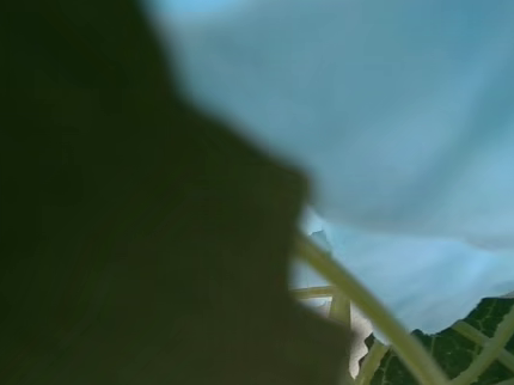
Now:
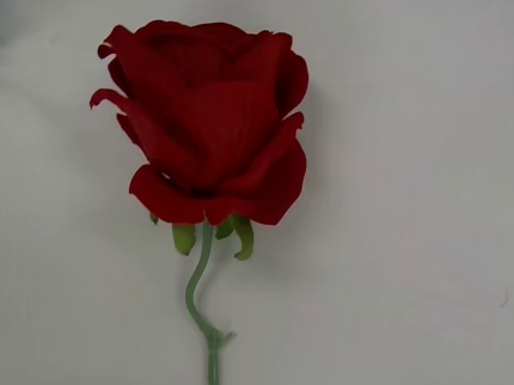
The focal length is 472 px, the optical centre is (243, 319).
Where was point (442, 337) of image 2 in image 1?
out of view
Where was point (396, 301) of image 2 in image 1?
out of view
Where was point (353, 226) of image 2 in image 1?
out of view
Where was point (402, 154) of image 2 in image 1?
out of view
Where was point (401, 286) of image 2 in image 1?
out of view
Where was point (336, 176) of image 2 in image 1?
out of view
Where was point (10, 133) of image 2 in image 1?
out of view
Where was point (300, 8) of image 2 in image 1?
out of view
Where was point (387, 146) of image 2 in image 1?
out of view
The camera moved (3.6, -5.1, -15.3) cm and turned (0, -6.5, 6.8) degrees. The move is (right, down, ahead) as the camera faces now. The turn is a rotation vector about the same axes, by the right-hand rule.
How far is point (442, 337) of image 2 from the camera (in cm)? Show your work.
Match in image 1: out of view, so can't triangulate
Depth: about 23.0 cm
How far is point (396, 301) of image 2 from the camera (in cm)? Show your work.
Match in image 1: out of view, so can't triangulate
Depth: about 22.9 cm
